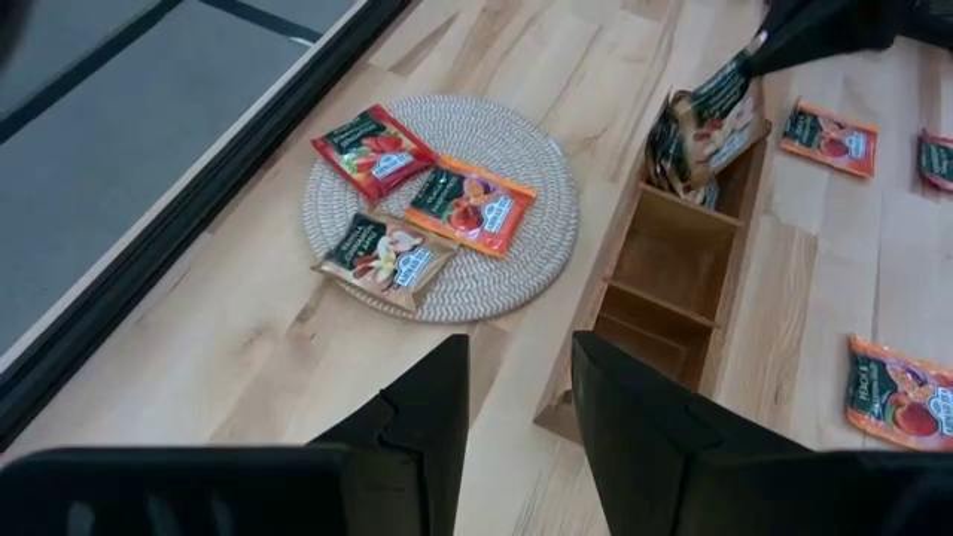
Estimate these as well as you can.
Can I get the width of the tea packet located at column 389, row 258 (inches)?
2.8 inches.
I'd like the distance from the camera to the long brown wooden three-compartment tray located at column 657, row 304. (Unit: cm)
27.7 centimetres.
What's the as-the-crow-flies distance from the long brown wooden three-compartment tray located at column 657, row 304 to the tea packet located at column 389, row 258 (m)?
0.168 metres.
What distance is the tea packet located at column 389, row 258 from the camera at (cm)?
31.5 centimetres.
